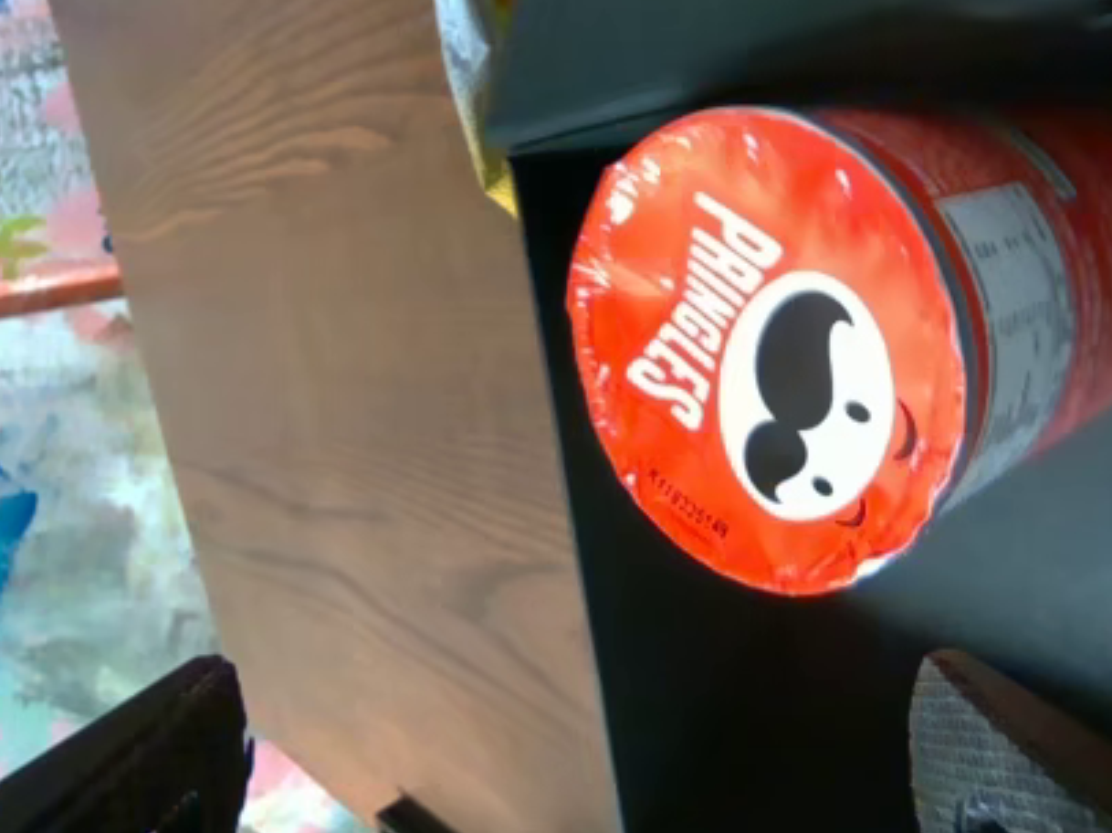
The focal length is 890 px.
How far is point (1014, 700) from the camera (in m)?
0.079
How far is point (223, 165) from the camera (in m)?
0.528
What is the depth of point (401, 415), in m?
0.434
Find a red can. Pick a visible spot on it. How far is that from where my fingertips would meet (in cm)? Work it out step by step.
Where the fingertips would meet: at (562, 722), depth ≈ 9.5 cm
Red can: at (880, 289), depth ≈ 11.1 cm
Ahead = object depth - fingertip depth = 11.1 - 9.5 = 1.6 cm
Right of the fingertips ≈ 4.0 cm
Down from the fingertips ≈ -4.8 cm
Distance = √(ahead² + right² + down²) = √(1.6² + 4.0² + (-4.8)²) = 6.4 cm
